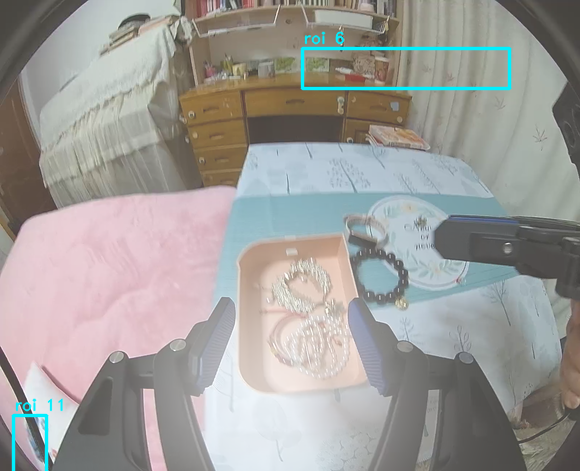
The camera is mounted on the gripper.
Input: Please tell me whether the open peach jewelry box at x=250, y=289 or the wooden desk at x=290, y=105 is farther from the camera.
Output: The wooden desk
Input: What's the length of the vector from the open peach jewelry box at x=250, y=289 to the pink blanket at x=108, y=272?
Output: About 46.9 cm
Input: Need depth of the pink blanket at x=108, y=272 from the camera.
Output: About 45.1 cm
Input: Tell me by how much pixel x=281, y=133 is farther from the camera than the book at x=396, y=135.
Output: About 31.1 cm
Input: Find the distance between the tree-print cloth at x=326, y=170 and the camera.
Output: About 44.8 cm
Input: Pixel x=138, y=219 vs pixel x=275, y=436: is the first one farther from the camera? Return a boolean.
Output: True
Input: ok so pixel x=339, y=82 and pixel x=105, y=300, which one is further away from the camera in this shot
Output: Pixel x=339, y=82
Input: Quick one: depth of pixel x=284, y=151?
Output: About 50.3 cm
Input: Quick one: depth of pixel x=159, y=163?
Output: About 102.6 cm
